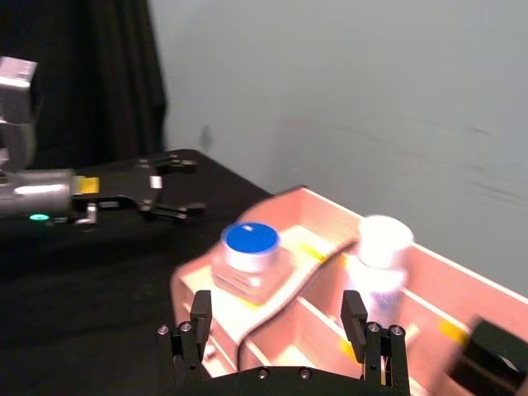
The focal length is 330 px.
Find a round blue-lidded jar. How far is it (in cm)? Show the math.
Pixel: (252, 243)
Endpoints: (224, 247), (278, 247)
Size in pixels = 278 - 224 = 54 px
Physical size: about 4.8 cm
Depth = focal length * physical size / size in pixels = 330 * 4.8 / 54 = 29.3 cm
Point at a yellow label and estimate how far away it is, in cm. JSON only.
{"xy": [88, 185], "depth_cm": 37.8}
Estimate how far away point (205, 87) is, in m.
0.793
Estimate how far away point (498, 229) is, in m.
0.371
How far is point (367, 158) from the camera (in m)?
0.484
